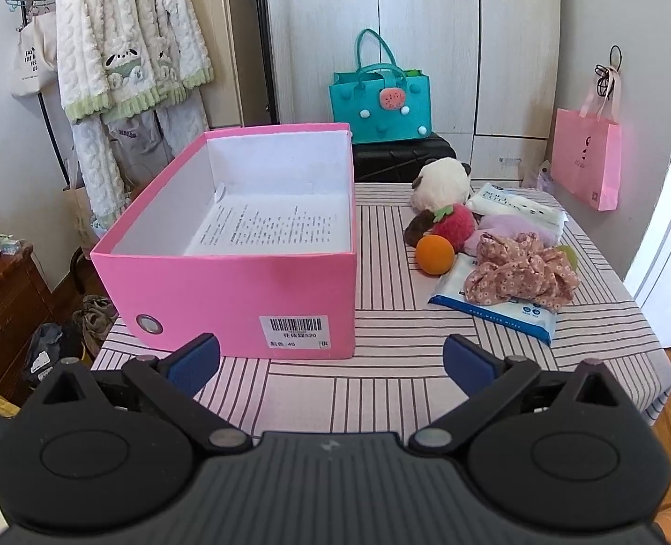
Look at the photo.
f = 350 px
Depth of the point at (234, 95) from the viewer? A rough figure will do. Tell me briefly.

Around 1143 mm.

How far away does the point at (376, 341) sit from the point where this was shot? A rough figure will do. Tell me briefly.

The camera is 296 mm from the point at (376, 341).

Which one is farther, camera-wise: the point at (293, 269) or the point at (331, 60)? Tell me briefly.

It would be the point at (331, 60).

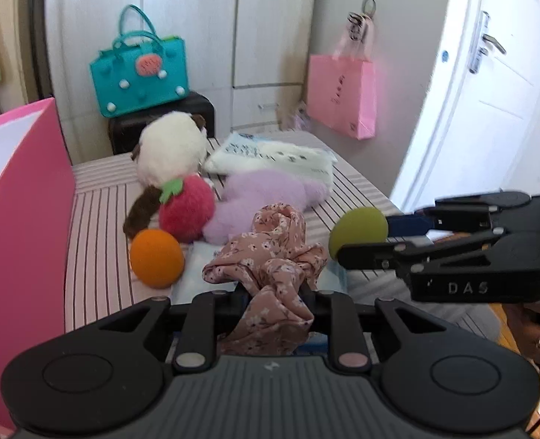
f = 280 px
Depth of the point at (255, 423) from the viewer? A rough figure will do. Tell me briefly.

Around 40 mm.

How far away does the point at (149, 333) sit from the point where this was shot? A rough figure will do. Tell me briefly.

The camera is 71 mm from the point at (149, 333).

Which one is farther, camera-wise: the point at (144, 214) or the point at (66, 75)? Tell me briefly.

It would be the point at (66, 75).

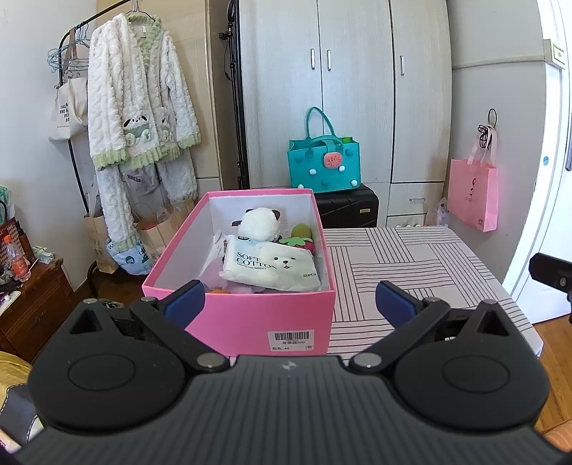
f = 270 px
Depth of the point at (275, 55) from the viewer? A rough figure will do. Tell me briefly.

Around 1003 mm.

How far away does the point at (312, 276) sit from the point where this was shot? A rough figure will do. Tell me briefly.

The camera is 371 mm from the point at (312, 276).

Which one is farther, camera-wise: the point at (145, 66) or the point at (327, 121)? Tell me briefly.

It would be the point at (327, 121).

